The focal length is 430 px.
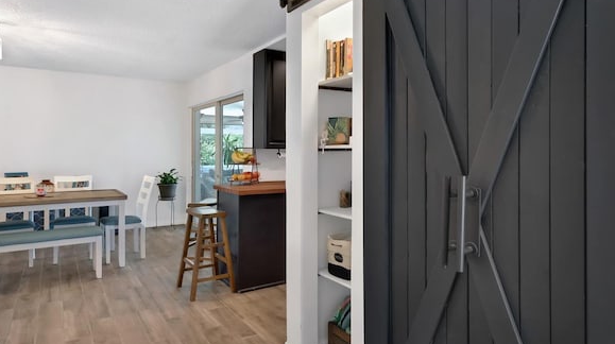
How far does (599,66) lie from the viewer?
114 cm

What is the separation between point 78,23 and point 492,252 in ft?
13.7

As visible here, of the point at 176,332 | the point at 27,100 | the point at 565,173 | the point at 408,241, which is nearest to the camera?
the point at 565,173

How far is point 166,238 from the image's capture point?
20.3 ft

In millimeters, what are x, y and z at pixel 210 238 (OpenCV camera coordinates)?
(-869, 598, 3883)

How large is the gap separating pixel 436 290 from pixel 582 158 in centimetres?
71

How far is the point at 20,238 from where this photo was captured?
3970mm

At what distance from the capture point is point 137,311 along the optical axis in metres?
3.37

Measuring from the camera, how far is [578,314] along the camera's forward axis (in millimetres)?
1198

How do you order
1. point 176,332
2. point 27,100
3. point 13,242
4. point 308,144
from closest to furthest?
point 308,144, point 176,332, point 13,242, point 27,100

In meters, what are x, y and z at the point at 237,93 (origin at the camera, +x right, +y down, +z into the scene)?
(-0.90, -1.00, 5.53)

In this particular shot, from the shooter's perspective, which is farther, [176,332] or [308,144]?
[176,332]

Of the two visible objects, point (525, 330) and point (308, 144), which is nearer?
point (525, 330)

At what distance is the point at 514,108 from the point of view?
1.31 meters

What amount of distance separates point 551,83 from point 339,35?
4.96 feet

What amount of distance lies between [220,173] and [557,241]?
5.26 meters

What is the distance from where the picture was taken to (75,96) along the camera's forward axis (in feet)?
21.2

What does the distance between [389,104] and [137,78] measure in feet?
19.5

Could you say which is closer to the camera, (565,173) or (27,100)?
(565,173)

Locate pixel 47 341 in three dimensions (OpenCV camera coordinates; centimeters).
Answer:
(-170, 111, 284)

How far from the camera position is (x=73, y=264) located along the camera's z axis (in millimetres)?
4792

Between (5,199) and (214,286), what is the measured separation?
85.9 inches

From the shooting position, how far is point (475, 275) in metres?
1.45
